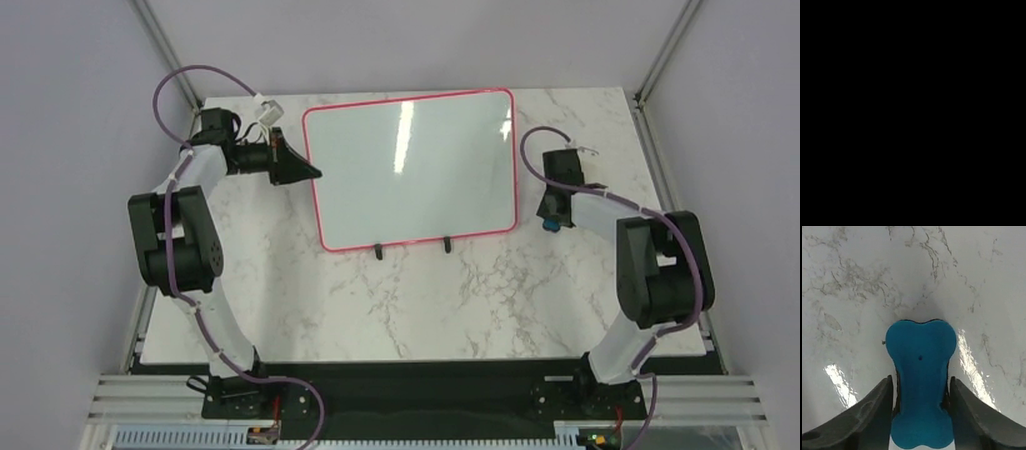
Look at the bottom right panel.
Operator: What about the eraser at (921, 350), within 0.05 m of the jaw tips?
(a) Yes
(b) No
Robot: (a) Yes
